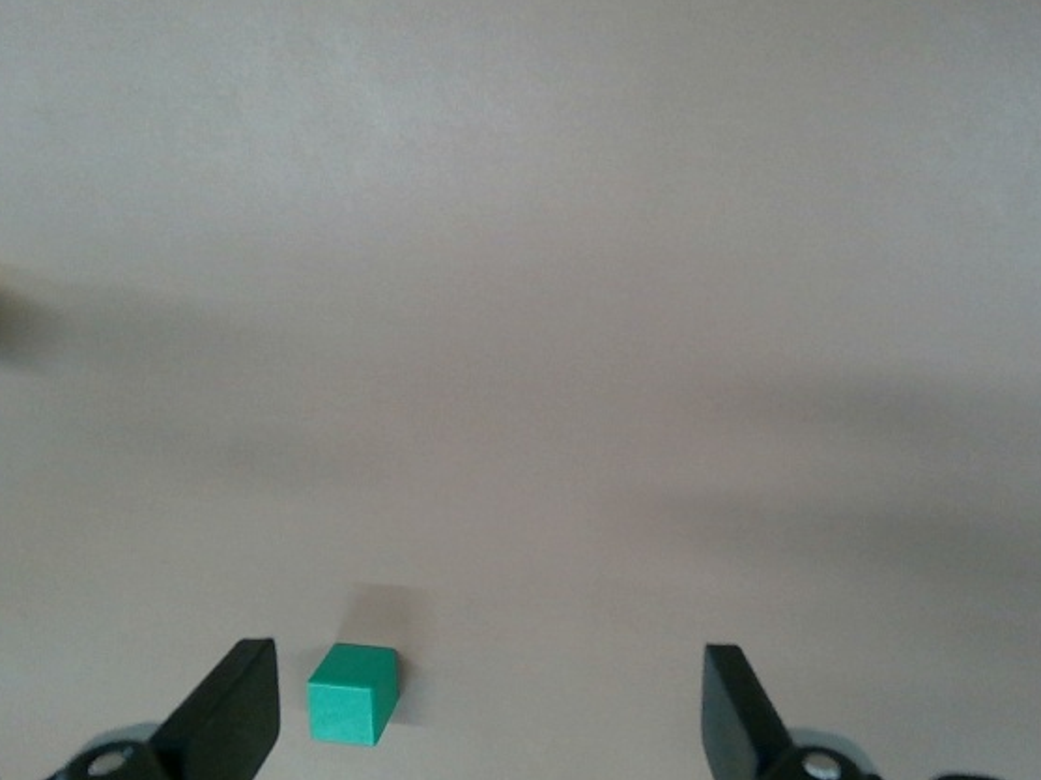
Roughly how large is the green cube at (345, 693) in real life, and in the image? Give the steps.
Actual size ≈ 6.7 cm
Endpoints: (310, 689), (397, 699)
Size in the image = √((397 − 310)² + (699 − 689)²) = 88 px
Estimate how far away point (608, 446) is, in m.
0.49
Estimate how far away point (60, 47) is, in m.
0.47
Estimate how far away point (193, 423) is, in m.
0.52
